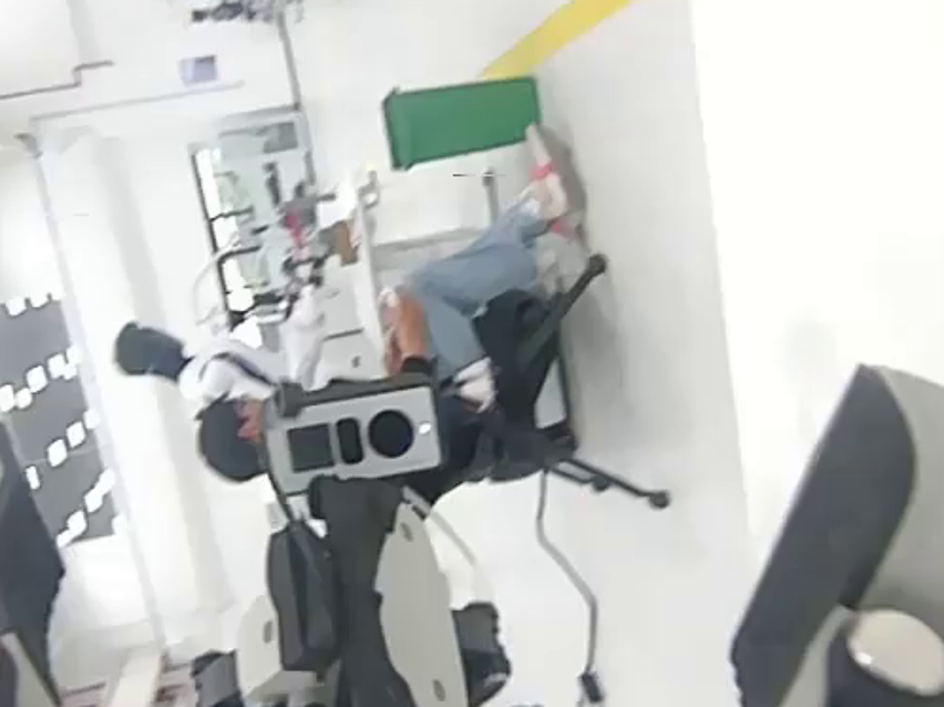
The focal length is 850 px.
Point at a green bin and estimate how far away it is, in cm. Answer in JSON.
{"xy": [453, 120], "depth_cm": 258.8}
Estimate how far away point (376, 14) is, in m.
4.621
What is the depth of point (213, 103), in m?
6.704
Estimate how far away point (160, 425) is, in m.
6.972
